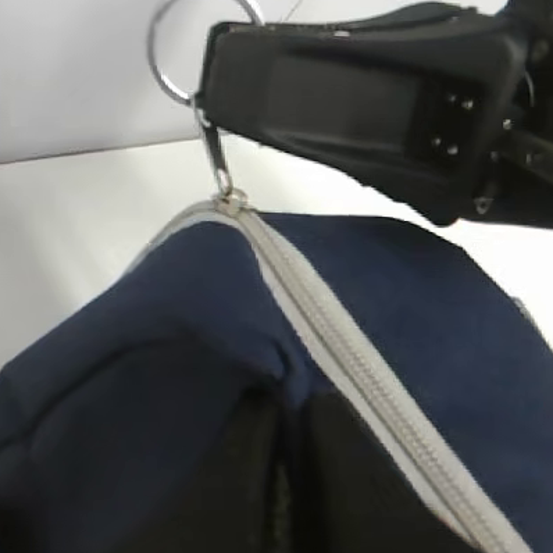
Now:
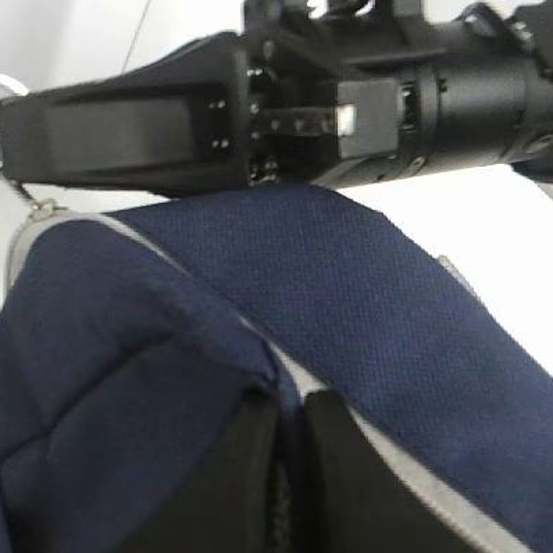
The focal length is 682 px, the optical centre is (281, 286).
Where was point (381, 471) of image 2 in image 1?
on the gripper
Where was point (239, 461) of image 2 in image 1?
on the gripper
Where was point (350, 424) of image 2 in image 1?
on the gripper
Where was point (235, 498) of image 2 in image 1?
on the gripper
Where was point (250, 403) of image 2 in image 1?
on the gripper
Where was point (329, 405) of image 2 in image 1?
on the gripper
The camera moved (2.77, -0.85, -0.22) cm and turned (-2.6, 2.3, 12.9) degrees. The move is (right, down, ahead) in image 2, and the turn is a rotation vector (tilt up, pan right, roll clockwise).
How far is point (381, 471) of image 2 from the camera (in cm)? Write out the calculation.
Same point in image 1: it moves with the camera, so can't triangulate
Depth ≈ 9.0 cm
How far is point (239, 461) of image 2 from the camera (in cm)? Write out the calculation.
Same point in image 1: it moves with the camera, so can't triangulate
Depth ≈ 9.1 cm
